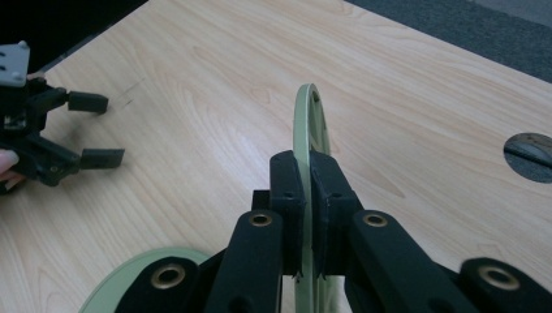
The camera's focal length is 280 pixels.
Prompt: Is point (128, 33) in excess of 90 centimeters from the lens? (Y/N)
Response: N

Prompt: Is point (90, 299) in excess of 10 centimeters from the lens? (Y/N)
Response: Y

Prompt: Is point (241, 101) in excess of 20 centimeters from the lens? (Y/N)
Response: Y

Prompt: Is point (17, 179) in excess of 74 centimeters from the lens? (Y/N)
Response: N

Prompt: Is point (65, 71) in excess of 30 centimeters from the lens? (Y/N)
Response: Y

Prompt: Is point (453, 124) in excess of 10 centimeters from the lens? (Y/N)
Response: Y

